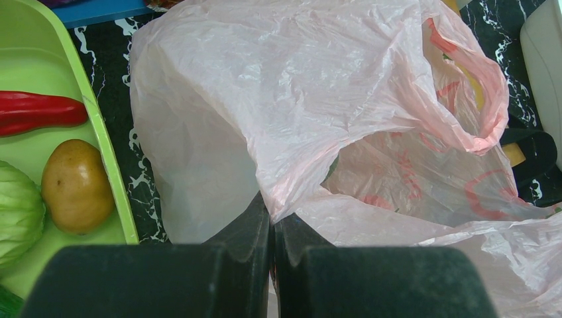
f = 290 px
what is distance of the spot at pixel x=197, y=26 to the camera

0.171 meters

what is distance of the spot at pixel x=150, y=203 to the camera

0.323 meters

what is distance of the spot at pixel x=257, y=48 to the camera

0.156 meters

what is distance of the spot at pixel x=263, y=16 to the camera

0.170 meters

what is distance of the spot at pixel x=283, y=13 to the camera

0.169 meters

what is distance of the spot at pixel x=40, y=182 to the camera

0.295 meters

